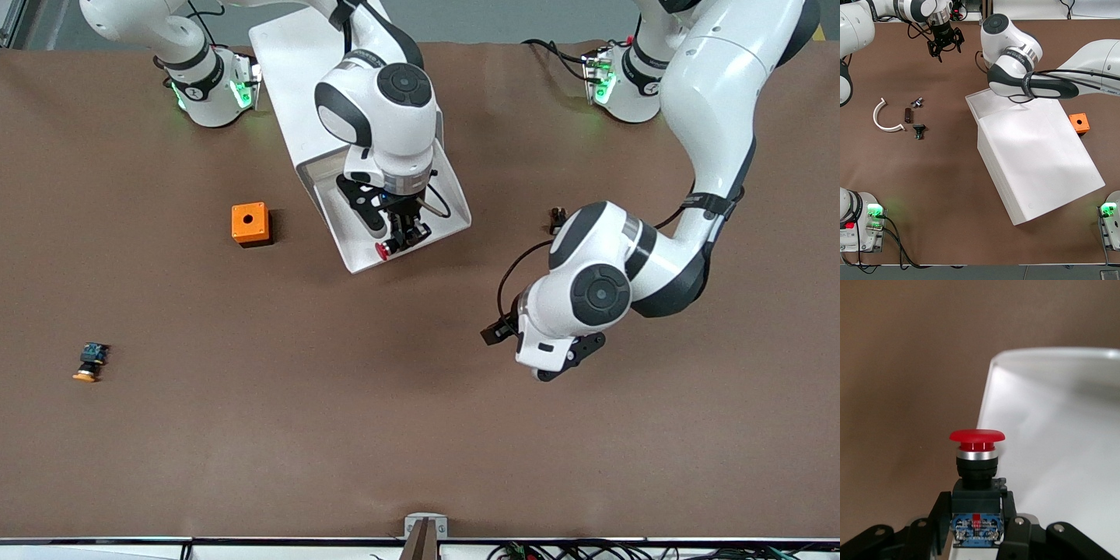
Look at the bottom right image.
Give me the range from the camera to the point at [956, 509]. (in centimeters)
Roughly 14.6 centimeters.

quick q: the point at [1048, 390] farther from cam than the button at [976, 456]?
Yes.

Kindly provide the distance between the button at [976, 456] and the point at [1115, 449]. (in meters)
Roughly 0.132 meters.

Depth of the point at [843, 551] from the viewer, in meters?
Roughly 0.097 meters.

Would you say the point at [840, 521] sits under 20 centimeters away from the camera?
No.

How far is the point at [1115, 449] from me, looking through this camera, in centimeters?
Roughly 19.5 centimeters.

